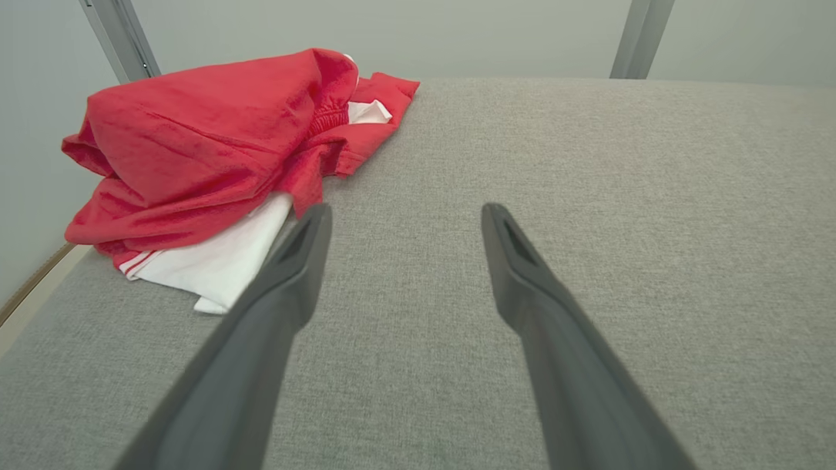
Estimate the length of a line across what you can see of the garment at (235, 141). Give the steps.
Physical size ≈ 30.1 cm
Opposite edges: (99, 183), (416, 87)
Apparent size = √((416 - 99)² + (183 - 87)²) = 331 px
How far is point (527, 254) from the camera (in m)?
0.087
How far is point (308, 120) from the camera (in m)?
0.297
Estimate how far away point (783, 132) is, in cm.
32.9
